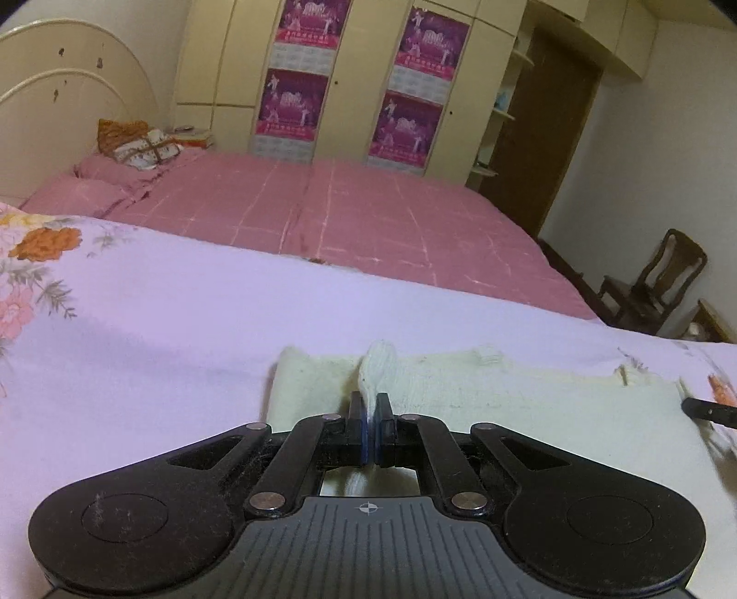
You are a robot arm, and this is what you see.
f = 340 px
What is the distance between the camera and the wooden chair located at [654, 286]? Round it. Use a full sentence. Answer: The camera is separated from the wooden chair located at [654, 286] by 194 centimeters.
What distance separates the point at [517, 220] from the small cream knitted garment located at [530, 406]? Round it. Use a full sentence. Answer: The distance of the point at [517, 220] from the small cream knitted garment located at [530, 406] is about 344 centimeters.
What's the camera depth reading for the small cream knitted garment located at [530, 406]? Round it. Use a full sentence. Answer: Measured from the camera, the small cream knitted garment located at [530, 406] is 16 centimeters away.
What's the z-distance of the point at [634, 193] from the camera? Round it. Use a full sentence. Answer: The picture puts the point at [634, 193] at a depth of 214 centimeters.
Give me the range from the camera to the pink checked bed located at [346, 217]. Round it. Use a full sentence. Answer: The pink checked bed located at [346, 217] appears at a camera distance of 100 centimeters.
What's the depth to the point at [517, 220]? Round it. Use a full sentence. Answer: Measured from the camera, the point at [517, 220] is 313 centimeters away.
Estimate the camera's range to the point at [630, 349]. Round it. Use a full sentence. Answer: In camera coordinates, the point at [630, 349] has a depth of 27 centimeters.
